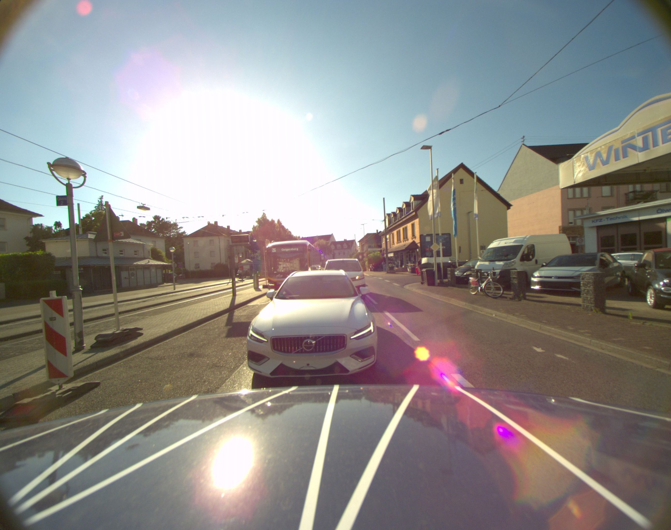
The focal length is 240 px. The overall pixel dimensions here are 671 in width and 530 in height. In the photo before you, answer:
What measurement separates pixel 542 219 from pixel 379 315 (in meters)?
36.7

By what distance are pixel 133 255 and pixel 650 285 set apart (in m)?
40.5

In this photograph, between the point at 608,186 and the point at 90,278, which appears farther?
the point at 90,278

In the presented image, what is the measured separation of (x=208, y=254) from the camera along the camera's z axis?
58.9m

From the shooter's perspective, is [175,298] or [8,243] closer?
[175,298]

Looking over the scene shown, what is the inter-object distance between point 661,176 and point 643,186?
2.58 ft

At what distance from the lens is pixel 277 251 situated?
14.2 meters

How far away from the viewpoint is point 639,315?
19.3 ft

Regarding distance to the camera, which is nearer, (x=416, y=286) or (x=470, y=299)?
(x=470, y=299)

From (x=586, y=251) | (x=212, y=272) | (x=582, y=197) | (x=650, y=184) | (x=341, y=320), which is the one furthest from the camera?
(x=212, y=272)

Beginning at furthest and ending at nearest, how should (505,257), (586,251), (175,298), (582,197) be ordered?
(582,197) → (586,251) → (175,298) → (505,257)

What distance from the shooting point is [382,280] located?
2105cm

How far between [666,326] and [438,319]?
14.7 feet

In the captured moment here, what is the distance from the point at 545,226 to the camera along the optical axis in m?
31.5

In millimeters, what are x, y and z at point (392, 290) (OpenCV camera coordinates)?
(3387, 1403, 14349)

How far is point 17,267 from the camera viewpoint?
18484 millimetres

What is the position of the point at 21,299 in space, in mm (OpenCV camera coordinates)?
(-23301, 2365, 17423)

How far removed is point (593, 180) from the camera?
660cm

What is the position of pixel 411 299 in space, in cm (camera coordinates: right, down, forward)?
(344, 145, 1080)

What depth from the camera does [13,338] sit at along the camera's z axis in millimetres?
6610

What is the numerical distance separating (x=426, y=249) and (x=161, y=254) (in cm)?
5898

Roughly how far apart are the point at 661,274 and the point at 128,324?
15.5 m

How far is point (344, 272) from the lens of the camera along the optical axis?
1062 cm
